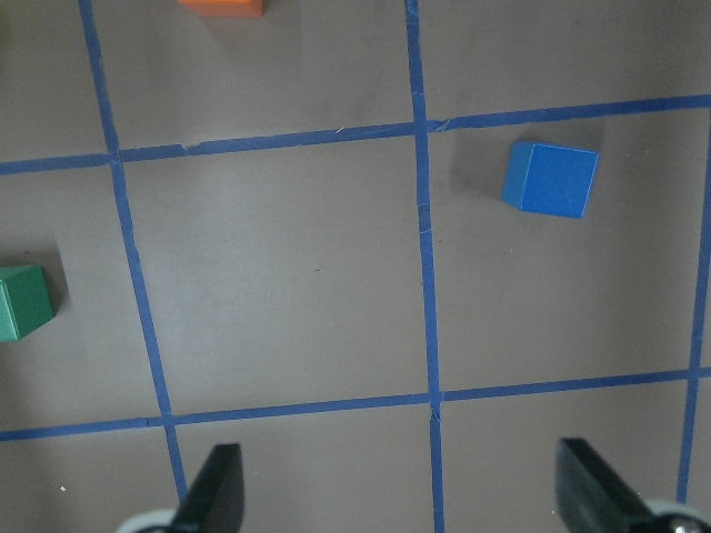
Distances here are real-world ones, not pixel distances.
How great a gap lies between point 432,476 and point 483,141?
314mm

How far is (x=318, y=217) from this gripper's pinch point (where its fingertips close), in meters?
0.287

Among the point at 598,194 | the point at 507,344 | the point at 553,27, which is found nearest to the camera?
the point at 553,27

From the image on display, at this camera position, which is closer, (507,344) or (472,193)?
(472,193)

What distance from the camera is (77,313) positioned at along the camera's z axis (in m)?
0.444

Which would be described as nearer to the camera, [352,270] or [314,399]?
[352,270]

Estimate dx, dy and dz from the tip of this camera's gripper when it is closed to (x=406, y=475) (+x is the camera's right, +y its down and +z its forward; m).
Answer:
(0.031, 0.143, 0.331)

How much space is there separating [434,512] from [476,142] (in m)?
0.353

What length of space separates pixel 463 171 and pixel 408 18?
12.4 centimetres

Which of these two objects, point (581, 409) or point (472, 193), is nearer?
point (472, 193)

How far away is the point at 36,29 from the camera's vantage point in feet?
1.266

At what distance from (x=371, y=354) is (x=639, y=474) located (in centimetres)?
29.0

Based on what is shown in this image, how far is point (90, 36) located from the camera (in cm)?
38.7

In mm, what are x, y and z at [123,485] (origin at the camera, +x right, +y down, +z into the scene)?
(-228, 213, 489)

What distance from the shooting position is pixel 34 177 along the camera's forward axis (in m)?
0.414

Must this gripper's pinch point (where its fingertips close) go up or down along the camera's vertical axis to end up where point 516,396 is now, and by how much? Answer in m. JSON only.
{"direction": "down", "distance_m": 0.063}

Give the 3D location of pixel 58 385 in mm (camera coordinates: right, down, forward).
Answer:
(-274, 111, 461)

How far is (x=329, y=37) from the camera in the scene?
1.279ft

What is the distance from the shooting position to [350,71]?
39.7cm

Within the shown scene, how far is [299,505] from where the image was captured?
1.633 ft

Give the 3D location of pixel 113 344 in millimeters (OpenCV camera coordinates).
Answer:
(-219, 72, 452)

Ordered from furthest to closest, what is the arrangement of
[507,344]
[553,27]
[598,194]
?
[507,344] → [598,194] → [553,27]

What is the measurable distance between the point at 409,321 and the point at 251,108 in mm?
220

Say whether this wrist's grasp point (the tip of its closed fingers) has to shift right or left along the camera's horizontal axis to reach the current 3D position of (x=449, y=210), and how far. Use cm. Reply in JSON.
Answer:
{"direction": "right", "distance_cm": 6.1}

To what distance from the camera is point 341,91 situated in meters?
0.400

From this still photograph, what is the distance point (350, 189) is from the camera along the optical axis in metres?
0.420

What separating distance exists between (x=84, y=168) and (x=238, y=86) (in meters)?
0.142
